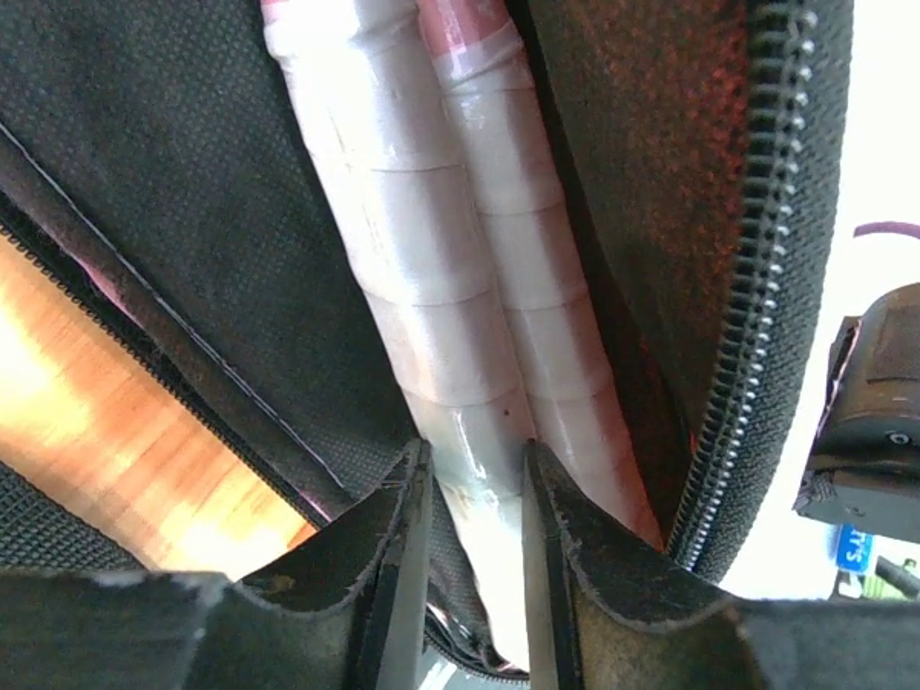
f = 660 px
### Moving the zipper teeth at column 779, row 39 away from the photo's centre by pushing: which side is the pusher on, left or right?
left

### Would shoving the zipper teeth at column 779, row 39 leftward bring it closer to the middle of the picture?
yes

